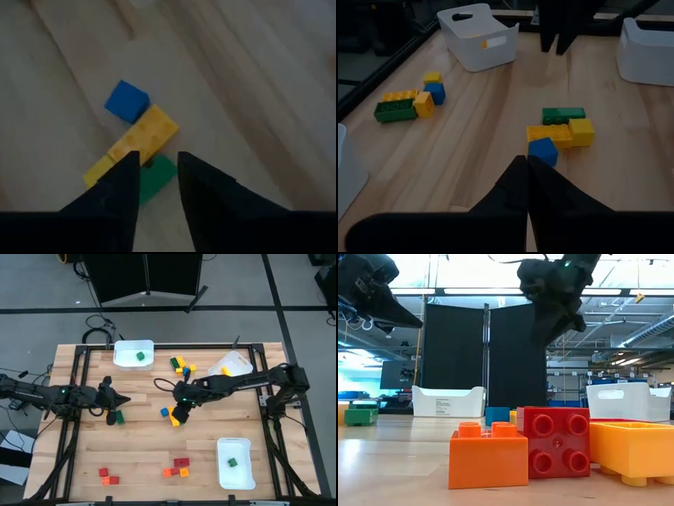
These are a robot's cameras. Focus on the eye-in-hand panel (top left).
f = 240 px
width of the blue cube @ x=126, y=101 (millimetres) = 35
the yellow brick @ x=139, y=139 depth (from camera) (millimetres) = 220
